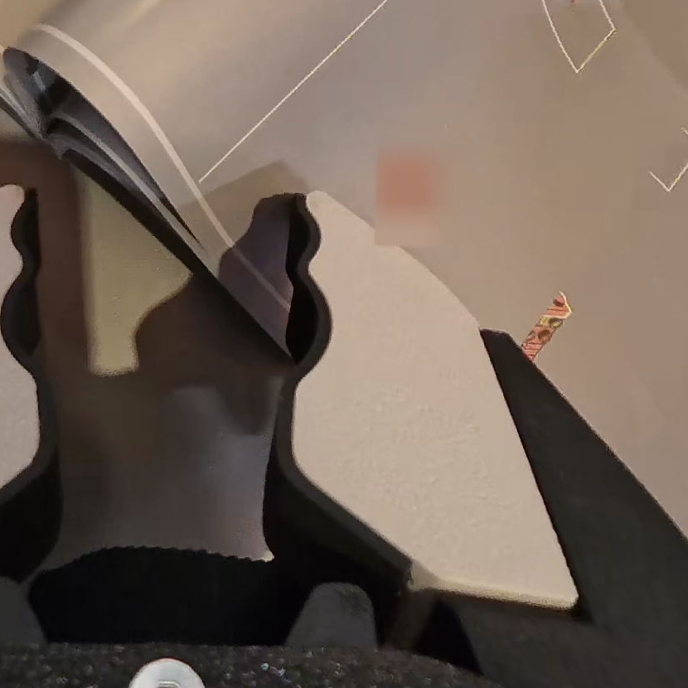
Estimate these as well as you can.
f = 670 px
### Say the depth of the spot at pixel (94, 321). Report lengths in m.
About 0.148m.

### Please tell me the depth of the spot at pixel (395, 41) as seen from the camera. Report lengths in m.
The spot at pixel (395, 41) sits about 0.145m away.

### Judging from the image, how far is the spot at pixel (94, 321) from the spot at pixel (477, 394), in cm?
About 9.3cm, straight-line.

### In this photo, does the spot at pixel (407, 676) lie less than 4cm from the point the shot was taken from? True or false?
False.

